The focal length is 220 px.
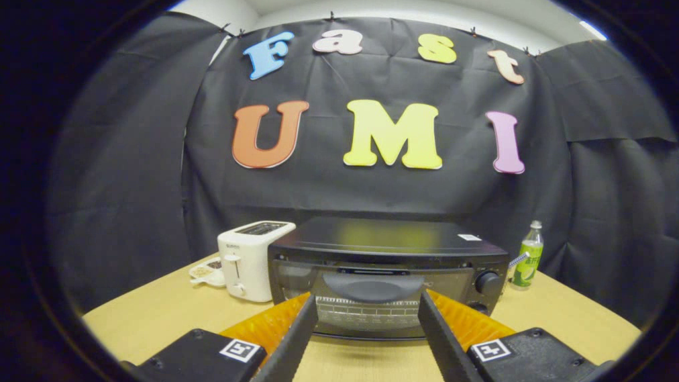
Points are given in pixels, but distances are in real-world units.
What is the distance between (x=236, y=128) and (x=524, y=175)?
44.90 inches

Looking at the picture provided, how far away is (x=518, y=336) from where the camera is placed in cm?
4.4

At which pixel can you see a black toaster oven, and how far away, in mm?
[388,261], 234 mm

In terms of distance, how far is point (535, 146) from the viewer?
59.6 centimetres

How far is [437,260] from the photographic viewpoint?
0.224 m

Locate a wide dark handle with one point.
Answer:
(373,286)

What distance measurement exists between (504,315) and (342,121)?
2.611 feet

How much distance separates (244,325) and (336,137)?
692 millimetres

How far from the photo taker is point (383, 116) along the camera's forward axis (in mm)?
715

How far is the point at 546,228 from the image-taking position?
21.86 inches

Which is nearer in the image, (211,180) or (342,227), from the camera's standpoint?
(342,227)

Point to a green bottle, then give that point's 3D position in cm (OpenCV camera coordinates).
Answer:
[528,256], at (35.8, 13.5, 27.4)

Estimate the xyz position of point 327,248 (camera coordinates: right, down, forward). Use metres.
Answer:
(-0.016, 0.079, 0.252)

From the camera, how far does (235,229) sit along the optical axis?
1.428 ft

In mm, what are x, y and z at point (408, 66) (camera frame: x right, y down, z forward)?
(260, -615, 731)

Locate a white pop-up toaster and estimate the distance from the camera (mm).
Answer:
[250,260], 357 mm

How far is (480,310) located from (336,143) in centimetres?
66.0

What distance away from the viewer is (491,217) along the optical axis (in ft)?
2.021

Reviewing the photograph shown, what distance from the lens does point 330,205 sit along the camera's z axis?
675mm

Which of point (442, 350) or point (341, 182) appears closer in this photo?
point (442, 350)

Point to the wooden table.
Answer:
(364,375)

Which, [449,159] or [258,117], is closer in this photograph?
[449,159]
